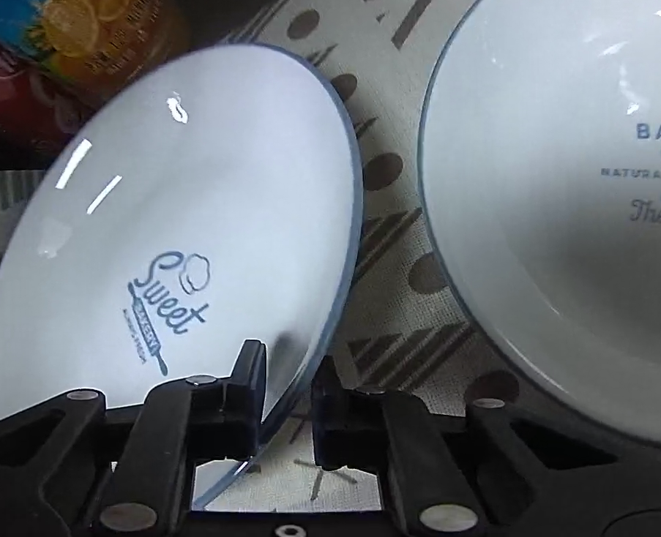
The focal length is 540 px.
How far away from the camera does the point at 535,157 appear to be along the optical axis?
0.164m

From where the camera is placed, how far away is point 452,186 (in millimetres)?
156

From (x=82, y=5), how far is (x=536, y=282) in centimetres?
22.7

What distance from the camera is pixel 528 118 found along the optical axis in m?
0.165

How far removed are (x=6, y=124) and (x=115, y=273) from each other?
5.42 inches

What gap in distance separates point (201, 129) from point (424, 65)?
92mm

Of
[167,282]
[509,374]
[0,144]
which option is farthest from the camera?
[0,144]

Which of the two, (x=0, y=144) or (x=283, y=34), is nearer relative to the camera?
(x=283, y=34)

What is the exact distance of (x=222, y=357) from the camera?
0.177 meters

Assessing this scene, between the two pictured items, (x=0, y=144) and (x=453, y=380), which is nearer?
(x=453, y=380)

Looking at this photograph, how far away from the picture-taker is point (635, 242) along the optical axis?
0.487ft

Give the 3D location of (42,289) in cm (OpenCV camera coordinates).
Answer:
(-12.4, 1.1, 21.3)

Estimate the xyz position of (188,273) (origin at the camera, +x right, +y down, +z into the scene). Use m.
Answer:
(-0.052, 0.002, 0.197)

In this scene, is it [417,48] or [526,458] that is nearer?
[526,458]

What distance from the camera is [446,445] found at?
0.259 ft

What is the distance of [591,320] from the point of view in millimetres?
146

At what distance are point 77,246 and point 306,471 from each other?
0.135 meters

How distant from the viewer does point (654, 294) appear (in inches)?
5.65

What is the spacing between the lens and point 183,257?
7.91 inches

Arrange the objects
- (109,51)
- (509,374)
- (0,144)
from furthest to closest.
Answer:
(0,144), (109,51), (509,374)

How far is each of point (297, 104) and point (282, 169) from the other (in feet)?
0.074

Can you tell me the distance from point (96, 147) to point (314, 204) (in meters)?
0.110

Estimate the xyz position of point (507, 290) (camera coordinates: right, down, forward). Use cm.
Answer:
(4.9, 0.6, 14.6)
